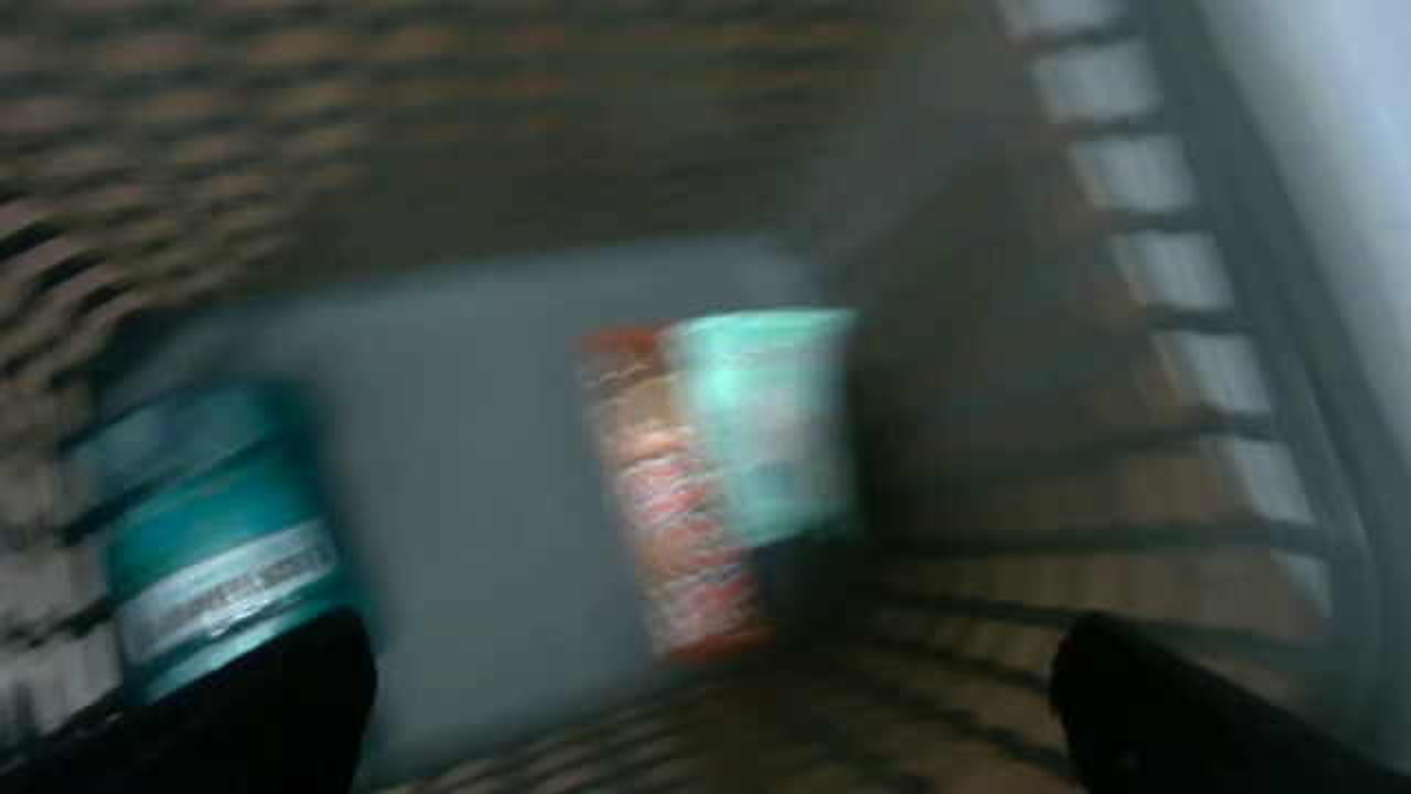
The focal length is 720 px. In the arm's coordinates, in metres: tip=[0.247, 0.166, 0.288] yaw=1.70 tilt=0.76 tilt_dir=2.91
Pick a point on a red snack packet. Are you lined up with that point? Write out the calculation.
Red snack packet: at (702, 598)
Spot straight below the gripper: (529, 597)
Error right in the image ≈ 0.083 m
Error up in the image ≈ 0.000 m
Image right, in the arm's axes = (cos(yaw), sin(yaw)) = (cos(1.70), sin(1.70)) = (-0.129, 0.992)
Image up, in the arm's axes = (-sin(yaw), cos(yaw)) = (-0.992, -0.129)
Move = error right * image right + error up * image up = 0.083 * (-0.129, 0.992) + 0.000 * (-0.992, -0.129) = (-0.011, 0.082) m
Goal = tip + move = (0.247, 0.166) + (-0.011, 0.082) = (0.236, 0.248) m
Length of the move = sqrt((-0.011)^2 + 0.082^2) = 0.083 m
Lined up (within 0.02 m)? 0.083 >= 0.02, so no
